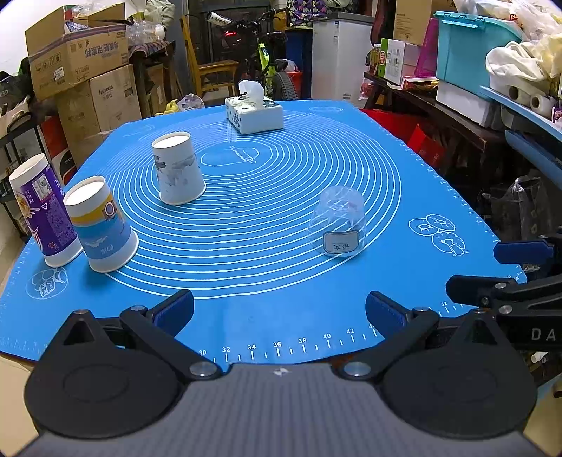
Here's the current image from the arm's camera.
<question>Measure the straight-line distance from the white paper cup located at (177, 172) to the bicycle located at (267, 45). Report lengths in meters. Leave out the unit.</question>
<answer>1.063</answer>
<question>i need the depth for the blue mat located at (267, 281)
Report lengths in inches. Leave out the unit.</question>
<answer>9.3</answer>
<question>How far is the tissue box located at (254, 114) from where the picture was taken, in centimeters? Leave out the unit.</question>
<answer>47.2</answer>
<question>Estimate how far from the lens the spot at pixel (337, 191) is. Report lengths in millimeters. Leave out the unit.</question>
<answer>255</answer>
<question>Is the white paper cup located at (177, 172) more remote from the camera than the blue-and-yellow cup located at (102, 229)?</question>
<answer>Yep</answer>
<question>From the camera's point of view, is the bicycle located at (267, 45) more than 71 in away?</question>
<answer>Nope</answer>
